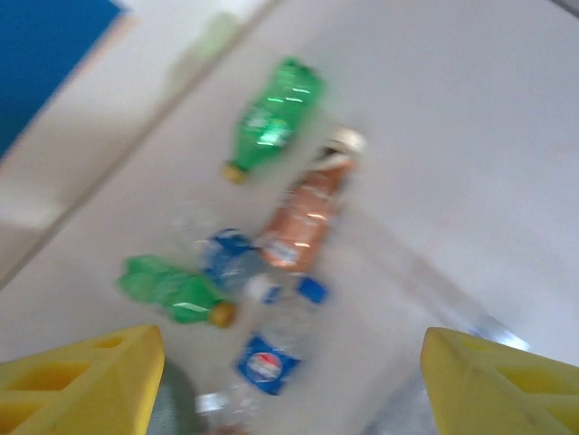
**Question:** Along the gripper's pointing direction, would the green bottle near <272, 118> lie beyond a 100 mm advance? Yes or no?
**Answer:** yes

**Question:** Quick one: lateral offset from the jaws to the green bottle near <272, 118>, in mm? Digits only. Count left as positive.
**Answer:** +21

